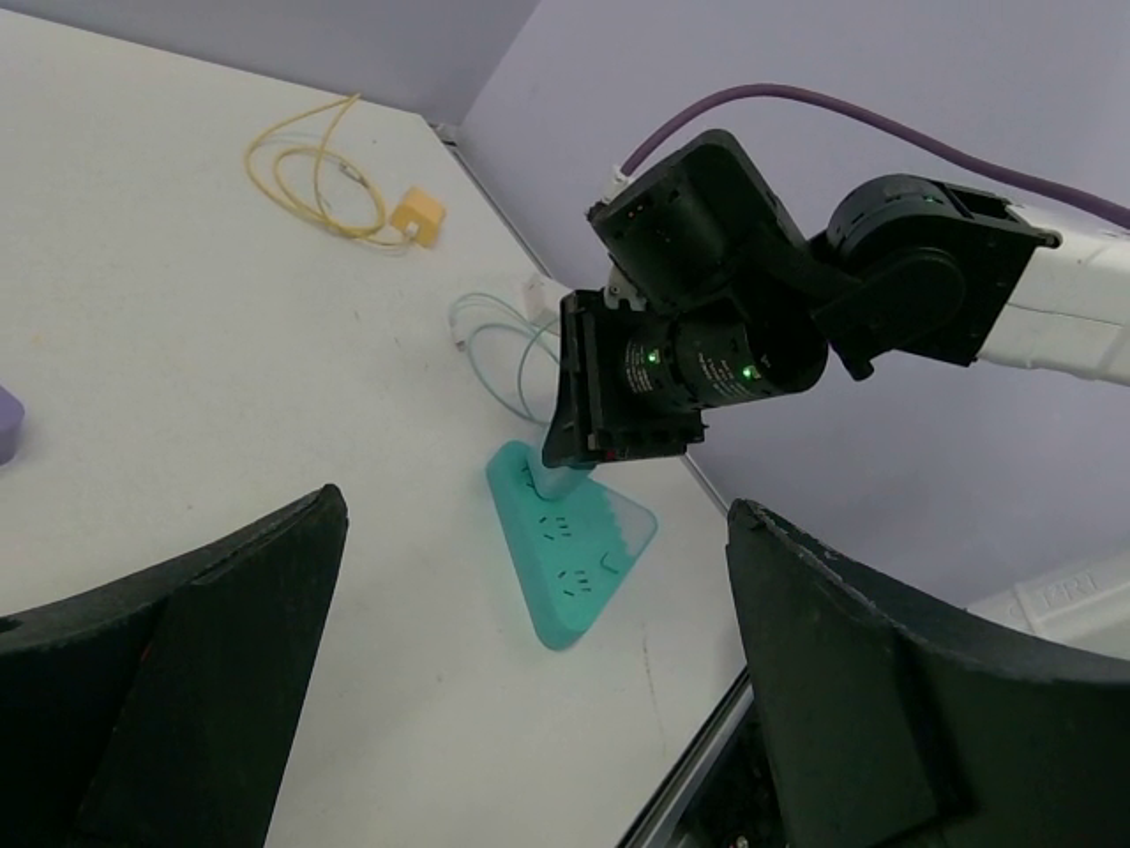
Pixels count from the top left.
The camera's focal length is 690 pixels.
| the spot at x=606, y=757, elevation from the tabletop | 0 cm. |
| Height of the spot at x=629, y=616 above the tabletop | 0 cm. |
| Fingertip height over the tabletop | 24 cm. |
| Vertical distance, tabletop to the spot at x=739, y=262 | 27 cm. |
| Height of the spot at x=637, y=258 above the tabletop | 24 cm. |
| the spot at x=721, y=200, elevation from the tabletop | 28 cm. |
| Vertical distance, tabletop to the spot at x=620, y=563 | 4 cm. |
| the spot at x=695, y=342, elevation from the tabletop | 22 cm. |
